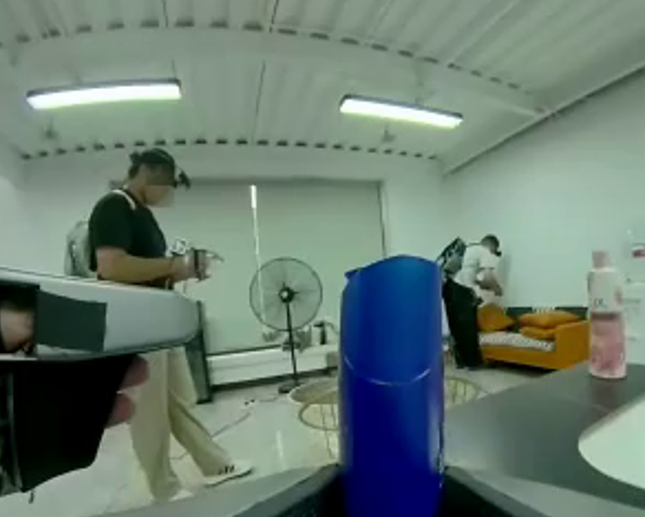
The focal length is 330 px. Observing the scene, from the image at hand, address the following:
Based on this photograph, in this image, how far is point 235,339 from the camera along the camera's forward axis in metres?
4.012

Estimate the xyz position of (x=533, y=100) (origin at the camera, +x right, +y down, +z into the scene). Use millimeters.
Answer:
(2006, -1668, 2788)

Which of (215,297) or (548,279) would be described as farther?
(215,297)

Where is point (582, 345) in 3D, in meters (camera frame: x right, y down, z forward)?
(2.201, 0.703, 2.211)

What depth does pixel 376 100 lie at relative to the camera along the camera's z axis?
2.595m

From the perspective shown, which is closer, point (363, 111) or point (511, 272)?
point (363, 111)

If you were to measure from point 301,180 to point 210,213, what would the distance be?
120.6cm

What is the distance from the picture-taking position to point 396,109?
105.48 inches

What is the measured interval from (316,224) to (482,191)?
2.195 metres

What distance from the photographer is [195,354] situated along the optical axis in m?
3.532

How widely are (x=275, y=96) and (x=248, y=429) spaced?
2.911 m

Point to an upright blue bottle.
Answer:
(394, 502)

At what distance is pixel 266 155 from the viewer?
413.5 cm

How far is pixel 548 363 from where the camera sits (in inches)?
89.62

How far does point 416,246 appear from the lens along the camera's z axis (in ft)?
14.651

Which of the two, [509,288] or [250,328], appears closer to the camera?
[509,288]

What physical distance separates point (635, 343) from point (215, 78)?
13.032 ft

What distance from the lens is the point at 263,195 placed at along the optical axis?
4.301 m
